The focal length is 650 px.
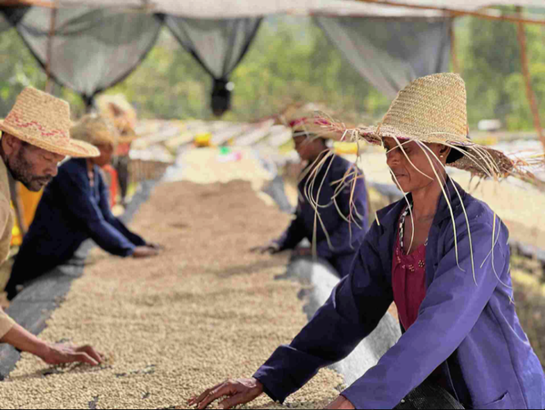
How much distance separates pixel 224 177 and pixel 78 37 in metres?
2.19

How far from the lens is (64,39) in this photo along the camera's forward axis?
695 centimetres

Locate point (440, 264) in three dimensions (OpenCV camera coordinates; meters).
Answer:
(0.37, 0.13, 1.42)

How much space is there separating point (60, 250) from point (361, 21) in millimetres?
4382

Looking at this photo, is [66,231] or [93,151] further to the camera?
[66,231]

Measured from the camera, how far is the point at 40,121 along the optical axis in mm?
2234

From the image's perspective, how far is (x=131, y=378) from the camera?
2.05 metres

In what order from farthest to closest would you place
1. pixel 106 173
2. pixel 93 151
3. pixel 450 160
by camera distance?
pixel 106 173 → pixel 93 151 → pixel 450 160

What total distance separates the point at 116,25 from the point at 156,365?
567cm

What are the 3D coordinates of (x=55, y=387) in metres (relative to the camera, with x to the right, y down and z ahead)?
(-0.65, 0.55, 1.94)

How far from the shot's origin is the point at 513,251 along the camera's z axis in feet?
17.6

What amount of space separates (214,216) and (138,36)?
301 centimetres

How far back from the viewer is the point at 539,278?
519 centimetres

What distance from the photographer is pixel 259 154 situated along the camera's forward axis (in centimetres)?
1079

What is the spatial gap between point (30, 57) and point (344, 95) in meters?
31.6

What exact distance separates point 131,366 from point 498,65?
1625 inches

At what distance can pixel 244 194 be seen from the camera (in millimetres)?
6109

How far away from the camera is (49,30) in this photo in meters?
6.83

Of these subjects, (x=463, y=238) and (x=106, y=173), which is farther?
(x=106, y=173)

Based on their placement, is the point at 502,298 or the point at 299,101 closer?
the point at 502,298

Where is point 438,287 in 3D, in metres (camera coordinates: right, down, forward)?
(0.35, 0.17, 1.36)

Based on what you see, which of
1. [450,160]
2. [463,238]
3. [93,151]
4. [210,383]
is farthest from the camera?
[93,151]

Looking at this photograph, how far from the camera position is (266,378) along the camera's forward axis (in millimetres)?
1606
